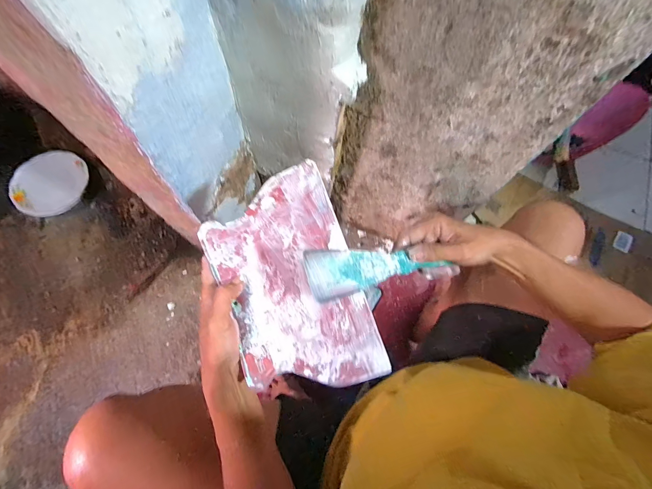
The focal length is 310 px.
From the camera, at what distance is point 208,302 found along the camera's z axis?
1.056ft

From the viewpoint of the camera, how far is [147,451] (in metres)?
0.400

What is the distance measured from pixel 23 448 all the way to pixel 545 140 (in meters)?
1.203

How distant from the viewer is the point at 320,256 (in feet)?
0.934

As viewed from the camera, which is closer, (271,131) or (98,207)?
(271,131)

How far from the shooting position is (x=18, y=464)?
0.698 m

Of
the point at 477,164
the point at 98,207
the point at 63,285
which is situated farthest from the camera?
the point at 98,207

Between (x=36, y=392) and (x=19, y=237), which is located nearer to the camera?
(x=36, y=392)

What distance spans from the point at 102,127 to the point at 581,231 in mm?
675

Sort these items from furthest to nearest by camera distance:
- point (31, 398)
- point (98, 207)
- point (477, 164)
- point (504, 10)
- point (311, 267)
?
point (98, 207) → point (31, 398) → point (477, 164) → point (504, 10) → point (311, 267)

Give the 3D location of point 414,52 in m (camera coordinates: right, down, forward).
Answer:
(0.109, -0.237, 0.387)

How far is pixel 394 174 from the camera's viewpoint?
0.618 m

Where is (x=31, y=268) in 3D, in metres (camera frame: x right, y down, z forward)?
(-0.821, 0.067, 0.872)

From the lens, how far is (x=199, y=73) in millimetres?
395

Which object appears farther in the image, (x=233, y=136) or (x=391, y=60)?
(x=233, y=136)

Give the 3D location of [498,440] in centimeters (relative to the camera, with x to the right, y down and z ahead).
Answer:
(16.3, 18.5, 29.6)

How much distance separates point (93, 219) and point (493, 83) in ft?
3.623

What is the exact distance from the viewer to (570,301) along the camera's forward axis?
369 mm

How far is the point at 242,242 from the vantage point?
13.18 inches

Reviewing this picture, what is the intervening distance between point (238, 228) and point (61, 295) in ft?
2.716

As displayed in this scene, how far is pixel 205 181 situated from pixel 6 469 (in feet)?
2.635

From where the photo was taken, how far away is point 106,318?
82.4 cm

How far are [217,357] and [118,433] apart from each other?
0.663 feet
